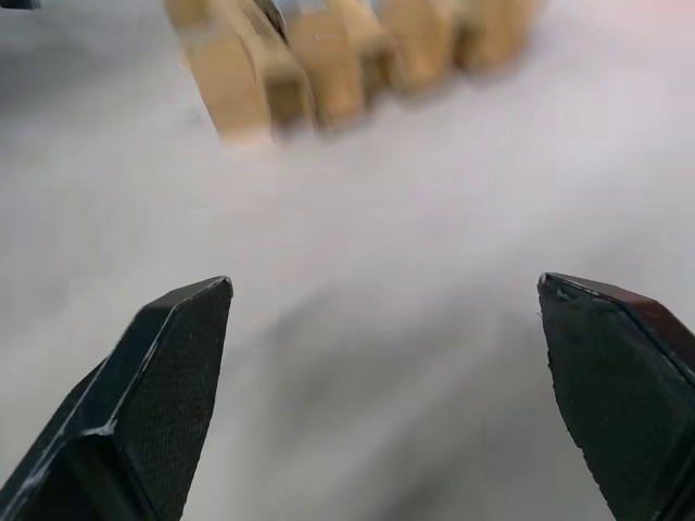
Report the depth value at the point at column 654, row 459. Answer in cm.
Somewhere near 6.1 centimetres.
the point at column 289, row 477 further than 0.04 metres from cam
yes
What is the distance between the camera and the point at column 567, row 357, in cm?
Its depth is about 8.6 centimetres.
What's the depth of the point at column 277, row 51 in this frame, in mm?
Roughly 189 millimetres from the viewpoint.
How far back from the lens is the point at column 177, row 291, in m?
0.086 metres from the camera.
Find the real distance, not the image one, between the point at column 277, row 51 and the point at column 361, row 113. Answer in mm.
Straight line: 46 millimetres.
